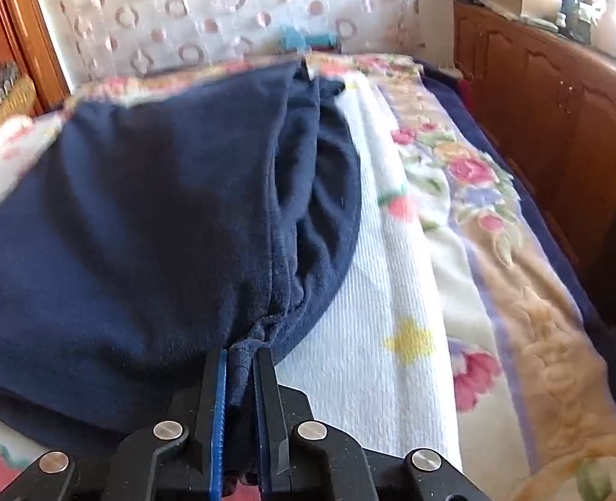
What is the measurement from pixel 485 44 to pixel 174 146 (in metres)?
1.794

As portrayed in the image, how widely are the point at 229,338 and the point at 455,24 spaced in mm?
2201

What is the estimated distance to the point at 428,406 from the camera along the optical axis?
0.119 meters

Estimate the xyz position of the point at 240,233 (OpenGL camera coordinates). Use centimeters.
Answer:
(-2.6, 0.7, -14.2)

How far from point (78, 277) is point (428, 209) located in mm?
557

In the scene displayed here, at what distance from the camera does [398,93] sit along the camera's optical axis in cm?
98.9

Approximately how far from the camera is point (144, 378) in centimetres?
11.5

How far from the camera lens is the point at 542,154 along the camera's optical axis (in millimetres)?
1156

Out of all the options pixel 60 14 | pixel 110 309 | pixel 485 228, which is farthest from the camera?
pixel 60 14

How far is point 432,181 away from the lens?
2.197 ft

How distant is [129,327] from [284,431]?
80 millimetres

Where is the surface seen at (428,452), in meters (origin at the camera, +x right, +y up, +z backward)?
(0.028, -0.042, -0.069)

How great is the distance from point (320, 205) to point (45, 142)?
368mm

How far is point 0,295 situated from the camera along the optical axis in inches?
5.40

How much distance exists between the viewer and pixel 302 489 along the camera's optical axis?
62 millimetres

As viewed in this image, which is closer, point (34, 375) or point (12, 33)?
point (34, 375)

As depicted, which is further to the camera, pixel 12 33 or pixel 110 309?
pixel 12 33

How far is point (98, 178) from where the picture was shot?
20.5 cm

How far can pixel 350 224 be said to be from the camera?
181 millimetres

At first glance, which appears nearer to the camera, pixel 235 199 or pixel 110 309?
pixel 110 309

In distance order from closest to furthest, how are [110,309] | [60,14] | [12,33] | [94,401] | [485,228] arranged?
[94,401], [110,309], [485,228], [12,33], [60,14]

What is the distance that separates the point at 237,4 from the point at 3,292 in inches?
79.79

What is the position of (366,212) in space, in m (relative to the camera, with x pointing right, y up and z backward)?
(0.032, 0.020, -0.197)
